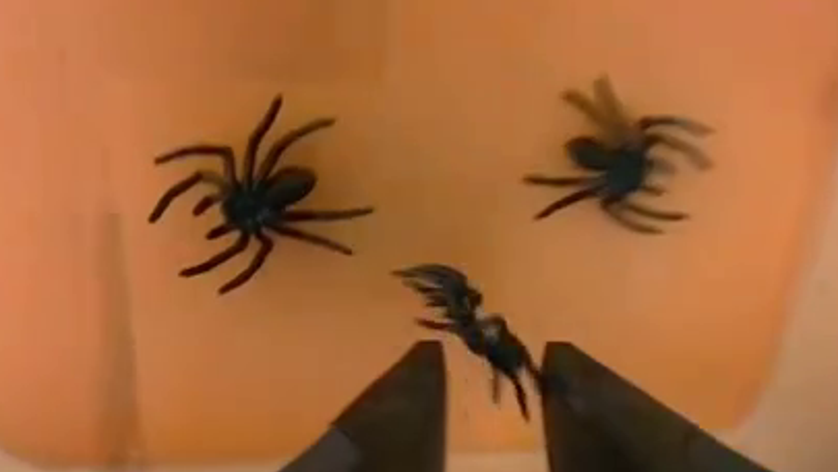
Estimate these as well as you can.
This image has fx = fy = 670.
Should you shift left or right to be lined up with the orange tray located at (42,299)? left
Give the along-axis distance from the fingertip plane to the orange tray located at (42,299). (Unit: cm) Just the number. 1.1
